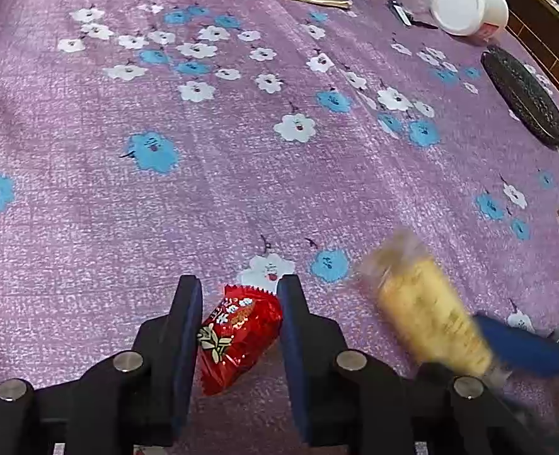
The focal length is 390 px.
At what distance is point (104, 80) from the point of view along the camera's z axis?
0.664 feet

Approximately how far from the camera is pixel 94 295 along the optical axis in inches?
5.52

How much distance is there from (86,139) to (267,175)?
9.7 cm

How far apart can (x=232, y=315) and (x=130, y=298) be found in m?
0.06

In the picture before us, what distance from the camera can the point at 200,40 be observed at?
0.26 m

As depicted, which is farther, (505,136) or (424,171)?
(505,136)

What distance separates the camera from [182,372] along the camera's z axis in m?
0.09

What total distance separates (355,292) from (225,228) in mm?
69

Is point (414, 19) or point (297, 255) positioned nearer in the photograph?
point (297, 255)

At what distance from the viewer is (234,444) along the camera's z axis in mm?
128

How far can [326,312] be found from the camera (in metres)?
0.17

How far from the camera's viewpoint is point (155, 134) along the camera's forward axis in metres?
0.19

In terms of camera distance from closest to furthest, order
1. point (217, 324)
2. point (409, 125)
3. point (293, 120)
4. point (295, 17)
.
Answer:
point (217, 324), point (293, 120), point (409, 125), point (295, 17)

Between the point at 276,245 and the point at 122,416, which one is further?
the point at 276,245

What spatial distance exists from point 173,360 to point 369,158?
0.609 feet

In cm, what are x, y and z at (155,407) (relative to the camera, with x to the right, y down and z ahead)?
(-2.5, 3.8, 7.2)

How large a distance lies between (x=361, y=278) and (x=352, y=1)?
35.6cm

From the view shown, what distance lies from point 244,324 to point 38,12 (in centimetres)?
28.0

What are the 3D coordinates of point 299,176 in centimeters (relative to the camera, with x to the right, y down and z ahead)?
(1.1, -2.7, 20.8)

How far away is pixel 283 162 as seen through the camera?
8.29 inches

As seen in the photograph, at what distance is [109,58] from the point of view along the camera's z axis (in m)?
0.21

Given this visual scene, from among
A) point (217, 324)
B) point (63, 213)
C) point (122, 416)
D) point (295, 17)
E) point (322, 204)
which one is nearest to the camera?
point (122, 416)

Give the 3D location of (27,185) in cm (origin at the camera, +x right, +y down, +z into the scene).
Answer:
(-11.7, -1.7, 15.2)
